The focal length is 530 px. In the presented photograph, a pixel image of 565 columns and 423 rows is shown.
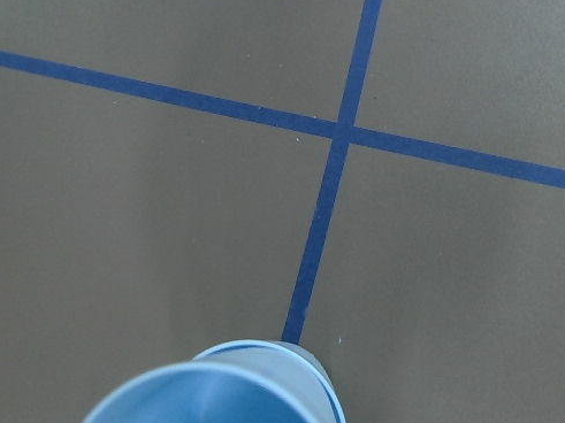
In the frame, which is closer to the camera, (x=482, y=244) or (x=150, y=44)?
(x=482, y=244)

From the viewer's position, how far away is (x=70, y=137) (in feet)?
1.075

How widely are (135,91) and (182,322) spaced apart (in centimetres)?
14.2

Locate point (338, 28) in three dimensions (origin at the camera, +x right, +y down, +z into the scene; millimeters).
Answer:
(33, -109, 309)

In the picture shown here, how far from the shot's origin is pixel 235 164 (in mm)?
309

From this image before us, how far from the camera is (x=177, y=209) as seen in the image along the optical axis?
311mm

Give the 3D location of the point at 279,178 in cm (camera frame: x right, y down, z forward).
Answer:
(-0.2, -1.9, 30.4)

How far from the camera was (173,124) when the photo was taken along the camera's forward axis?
1.043 ft

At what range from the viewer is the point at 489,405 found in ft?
0.893

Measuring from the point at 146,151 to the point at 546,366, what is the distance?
249 mm

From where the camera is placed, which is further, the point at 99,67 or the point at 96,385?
the point at 99,67

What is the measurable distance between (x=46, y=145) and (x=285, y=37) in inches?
6.35

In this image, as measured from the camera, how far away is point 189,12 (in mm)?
325

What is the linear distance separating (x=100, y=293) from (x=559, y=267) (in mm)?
253

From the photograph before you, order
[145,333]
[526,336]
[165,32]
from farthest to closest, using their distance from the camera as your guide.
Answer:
[165,32] > [145,333] > [526,336]

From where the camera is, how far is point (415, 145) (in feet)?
0.963

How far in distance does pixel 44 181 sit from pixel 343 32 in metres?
0.202

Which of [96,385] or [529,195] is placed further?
[96,385]

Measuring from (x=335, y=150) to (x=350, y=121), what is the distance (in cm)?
1.9

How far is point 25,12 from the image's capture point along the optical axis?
13.54 inches

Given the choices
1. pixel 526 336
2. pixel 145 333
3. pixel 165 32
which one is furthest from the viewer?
pixel 165 32

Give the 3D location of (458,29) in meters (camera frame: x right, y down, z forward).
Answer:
(0.101, -0.105, 0.297)

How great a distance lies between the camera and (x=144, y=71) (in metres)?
0.325
